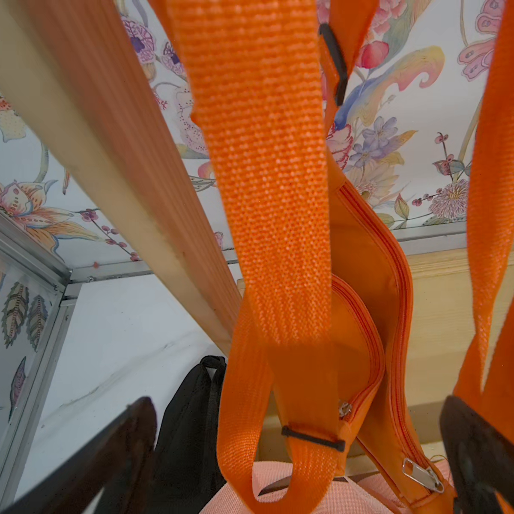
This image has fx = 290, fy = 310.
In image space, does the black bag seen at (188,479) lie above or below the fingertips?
In the photo, the black bag seen at (188,479) is below the fingertips.

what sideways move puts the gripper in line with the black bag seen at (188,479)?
4.8 inches to the left.

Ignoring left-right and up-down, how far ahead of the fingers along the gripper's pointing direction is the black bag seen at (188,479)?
Around 4.5 inches to go.

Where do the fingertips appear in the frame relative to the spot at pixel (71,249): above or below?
The fingertips appear below the spot at pixel (71,249) in the frame.

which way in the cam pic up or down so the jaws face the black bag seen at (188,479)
Nudge it down.

